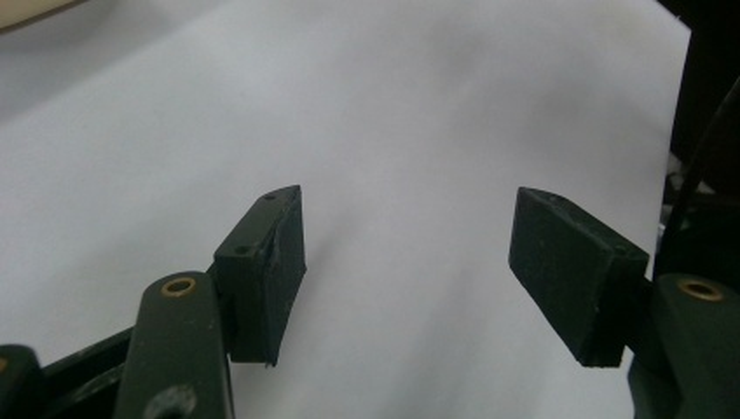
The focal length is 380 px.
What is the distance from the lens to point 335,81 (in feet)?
0.63

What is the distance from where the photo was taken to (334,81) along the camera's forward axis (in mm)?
190

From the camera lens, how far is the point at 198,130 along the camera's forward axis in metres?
0.15

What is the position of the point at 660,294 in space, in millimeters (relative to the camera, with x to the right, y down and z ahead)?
(50, 14, 64)

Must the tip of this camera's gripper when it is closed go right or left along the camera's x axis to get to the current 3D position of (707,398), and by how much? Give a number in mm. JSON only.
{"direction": "right", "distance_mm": 33}

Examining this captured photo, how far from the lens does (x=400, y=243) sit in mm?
167

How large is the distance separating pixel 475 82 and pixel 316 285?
157 millimetres

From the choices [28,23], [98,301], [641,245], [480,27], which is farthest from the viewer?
[480,27]

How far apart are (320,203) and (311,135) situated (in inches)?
1.34

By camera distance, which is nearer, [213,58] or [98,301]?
[98,301]

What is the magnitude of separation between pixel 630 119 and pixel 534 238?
23.9 centimetres

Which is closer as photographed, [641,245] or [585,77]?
[641,245]

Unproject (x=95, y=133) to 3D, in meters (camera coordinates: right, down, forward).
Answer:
(-0.103, -0.029, 0.141)

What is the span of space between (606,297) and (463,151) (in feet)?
0.46

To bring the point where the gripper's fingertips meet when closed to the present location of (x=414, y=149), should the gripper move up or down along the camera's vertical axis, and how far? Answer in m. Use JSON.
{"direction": "up", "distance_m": 0.032}

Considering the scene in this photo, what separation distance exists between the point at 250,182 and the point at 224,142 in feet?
0.07

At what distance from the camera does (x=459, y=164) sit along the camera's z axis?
0.20m

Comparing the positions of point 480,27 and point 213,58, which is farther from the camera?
point 480,27

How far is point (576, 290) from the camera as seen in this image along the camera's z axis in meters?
0.08

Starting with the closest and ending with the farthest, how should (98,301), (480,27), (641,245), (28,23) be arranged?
(98,301)
(28,23)
(641,245)
(480,27)

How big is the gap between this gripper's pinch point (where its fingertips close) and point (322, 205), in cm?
5.9

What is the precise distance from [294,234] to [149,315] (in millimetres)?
39

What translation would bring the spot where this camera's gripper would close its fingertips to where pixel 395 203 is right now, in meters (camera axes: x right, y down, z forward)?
(0.002, -0.005, 0.063)

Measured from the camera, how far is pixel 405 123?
0.643 feet

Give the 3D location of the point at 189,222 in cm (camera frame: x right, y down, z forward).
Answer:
(-6.7, 0.5, 14.0)

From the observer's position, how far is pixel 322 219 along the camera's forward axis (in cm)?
15.9

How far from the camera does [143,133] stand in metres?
0.15
